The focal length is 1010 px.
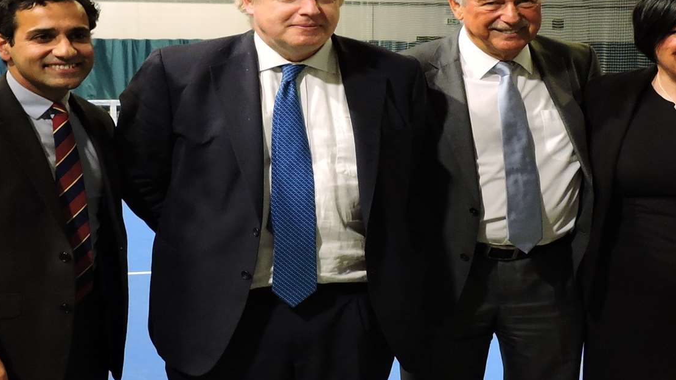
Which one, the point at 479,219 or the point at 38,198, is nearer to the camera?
the point at 38,198

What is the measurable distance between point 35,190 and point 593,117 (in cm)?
145

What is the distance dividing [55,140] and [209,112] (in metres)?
0.37

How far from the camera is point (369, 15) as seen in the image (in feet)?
40.7

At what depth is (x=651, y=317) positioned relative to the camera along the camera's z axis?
8.55 feet

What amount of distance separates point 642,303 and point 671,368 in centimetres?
18

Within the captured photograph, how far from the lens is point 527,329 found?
265 cm

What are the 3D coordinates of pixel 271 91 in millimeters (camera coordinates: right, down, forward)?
(-153, -227, 2307)

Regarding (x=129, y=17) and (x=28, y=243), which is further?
(x=129, y=17)

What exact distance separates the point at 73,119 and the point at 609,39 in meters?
10.2

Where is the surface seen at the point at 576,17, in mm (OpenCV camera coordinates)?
(2819, -2043, 12091)

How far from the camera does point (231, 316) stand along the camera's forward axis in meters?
2.21

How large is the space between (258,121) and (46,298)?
61cm

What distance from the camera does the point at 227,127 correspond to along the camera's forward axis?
2.24m

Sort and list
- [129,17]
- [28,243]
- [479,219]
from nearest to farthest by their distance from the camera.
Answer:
[28,243], [479,219], [129,17]

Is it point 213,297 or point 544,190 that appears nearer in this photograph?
point 213,297

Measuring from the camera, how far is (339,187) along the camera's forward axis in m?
2.24

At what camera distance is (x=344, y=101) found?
91.5 inches

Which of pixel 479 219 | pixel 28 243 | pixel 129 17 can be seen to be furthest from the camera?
pixel 129 17

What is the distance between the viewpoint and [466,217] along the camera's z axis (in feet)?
8.48

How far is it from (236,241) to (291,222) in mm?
129

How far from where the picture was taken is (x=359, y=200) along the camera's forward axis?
2250mm

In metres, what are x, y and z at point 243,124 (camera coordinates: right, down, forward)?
(-0.21, -0.15, 2.23)
